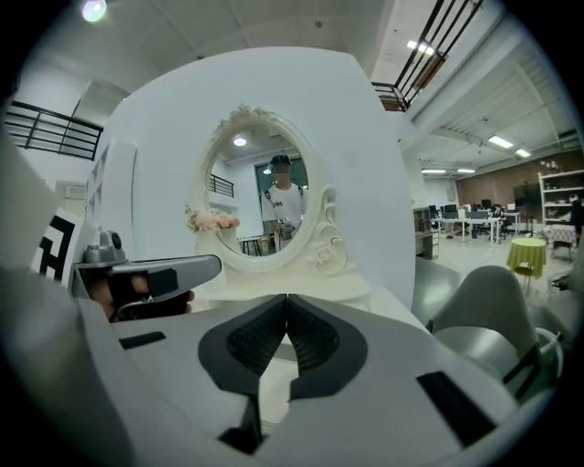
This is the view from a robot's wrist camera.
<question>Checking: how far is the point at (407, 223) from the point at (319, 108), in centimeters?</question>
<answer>58.8 centimeters</answer>
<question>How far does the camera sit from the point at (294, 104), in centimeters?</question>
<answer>45.8 centimeters from the camera.</answer>
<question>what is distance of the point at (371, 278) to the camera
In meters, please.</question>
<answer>The point at (371, 278) sits about 0.470 meters away.</answer>
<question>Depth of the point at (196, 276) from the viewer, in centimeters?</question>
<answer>Somewhere near 11.3 centimeters.</answer>
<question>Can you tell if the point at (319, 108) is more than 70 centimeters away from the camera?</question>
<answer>no</answer>
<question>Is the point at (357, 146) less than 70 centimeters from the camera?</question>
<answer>yes</answer>
